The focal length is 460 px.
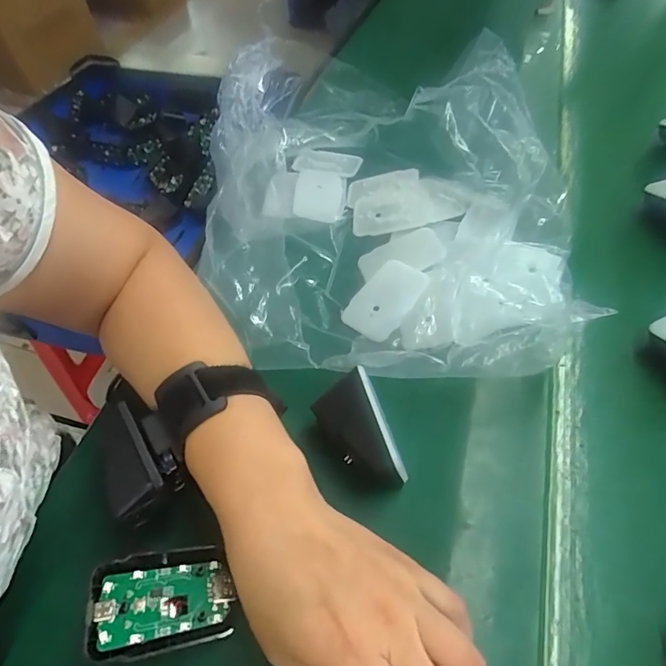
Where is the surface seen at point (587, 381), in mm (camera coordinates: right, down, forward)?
(176, 33, 320)

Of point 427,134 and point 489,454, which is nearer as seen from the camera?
point 489,454

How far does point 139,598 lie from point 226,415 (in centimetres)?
9.8

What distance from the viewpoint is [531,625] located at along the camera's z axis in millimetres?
234

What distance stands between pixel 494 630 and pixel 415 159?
15.52 inches

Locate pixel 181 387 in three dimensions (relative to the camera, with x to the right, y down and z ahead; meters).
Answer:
(-0.082, 0.030, 0.251)

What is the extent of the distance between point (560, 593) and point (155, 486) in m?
0.224

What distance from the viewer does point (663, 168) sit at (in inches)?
18.24

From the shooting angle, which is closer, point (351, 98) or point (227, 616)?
point (227, 616)

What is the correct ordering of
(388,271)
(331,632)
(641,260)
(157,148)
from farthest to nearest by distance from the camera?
(157,148)
(641,260)
(388,271)
(331,632)

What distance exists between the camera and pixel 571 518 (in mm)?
274

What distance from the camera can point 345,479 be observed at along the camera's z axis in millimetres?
280

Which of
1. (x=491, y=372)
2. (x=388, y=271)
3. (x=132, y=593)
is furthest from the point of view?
(x=388, y=271)

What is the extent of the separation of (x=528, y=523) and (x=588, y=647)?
0.203ft

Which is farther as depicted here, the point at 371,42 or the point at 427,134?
the point at 371,42

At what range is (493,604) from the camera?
24.2 cm

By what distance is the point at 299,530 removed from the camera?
8.42 inches

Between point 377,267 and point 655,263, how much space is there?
0.824 ft

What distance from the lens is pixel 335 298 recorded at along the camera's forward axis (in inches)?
14.65

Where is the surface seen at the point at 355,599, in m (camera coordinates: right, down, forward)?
(0.009, 0.110, 0.191)

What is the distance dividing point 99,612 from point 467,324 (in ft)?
0.821

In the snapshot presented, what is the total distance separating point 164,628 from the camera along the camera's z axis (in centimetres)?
22.4

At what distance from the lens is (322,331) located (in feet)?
1.155
